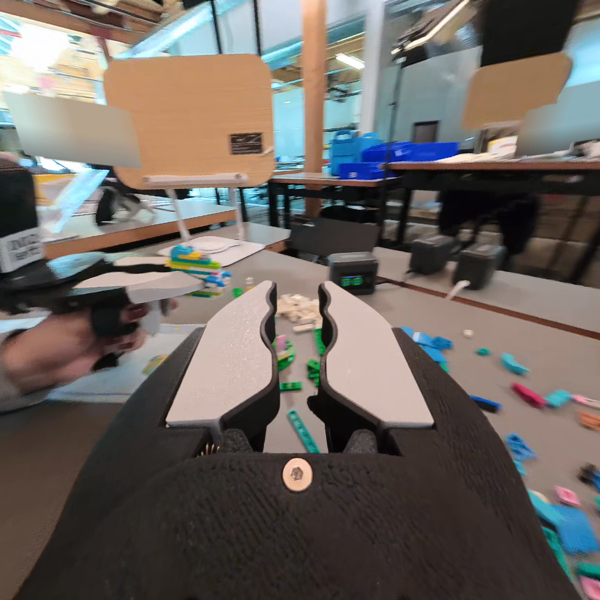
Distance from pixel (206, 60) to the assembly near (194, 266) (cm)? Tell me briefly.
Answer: It's about 52.2cm.
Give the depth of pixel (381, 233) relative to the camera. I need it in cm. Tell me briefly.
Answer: Somewhere near 176.8cm.
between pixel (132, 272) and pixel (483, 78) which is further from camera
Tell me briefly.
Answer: The more distant is pixel (483, 78).
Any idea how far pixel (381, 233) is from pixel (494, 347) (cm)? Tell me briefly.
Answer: Looks like 160.1cm.
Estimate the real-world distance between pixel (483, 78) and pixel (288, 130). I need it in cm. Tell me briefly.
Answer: The distance is about 360.1cm.
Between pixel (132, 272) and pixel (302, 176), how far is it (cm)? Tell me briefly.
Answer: Looks like 223.8cm.
